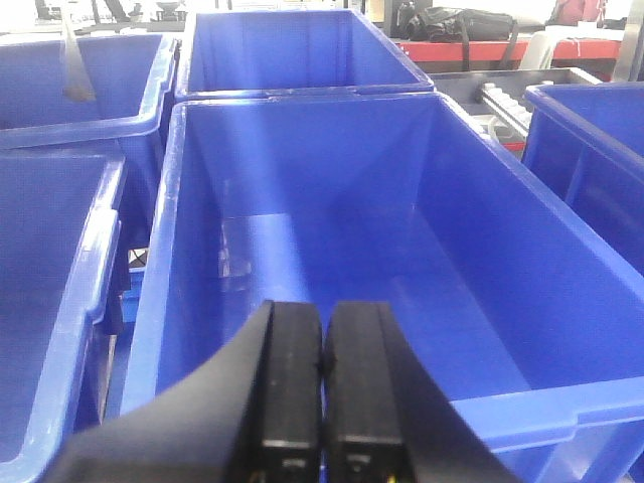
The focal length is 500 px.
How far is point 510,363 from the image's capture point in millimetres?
500

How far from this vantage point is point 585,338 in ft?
1.322

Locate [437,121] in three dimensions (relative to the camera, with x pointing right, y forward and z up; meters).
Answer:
(0.164, 0.655, 0.129)

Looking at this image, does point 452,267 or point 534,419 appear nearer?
point 534,419

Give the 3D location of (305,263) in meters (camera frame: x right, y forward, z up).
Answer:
(-0.008, 0.629, -0.056)

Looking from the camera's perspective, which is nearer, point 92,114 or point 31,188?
point 31,188

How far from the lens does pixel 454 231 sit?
0.620 m

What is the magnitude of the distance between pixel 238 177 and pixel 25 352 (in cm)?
31.8

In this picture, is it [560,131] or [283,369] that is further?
[560,131]

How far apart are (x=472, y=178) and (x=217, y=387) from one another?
533 mm

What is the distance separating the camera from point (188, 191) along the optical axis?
0.506 m

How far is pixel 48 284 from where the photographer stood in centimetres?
56.0

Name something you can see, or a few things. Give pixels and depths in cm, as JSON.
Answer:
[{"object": "open blue tub", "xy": [564, 404], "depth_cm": 27.8}]

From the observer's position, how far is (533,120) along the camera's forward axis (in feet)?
2.223

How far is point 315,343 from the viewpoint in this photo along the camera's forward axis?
4.18 inches

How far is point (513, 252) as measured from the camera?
0.496 metres

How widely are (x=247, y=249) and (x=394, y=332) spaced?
552 mm

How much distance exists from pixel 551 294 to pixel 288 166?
365 millimetres
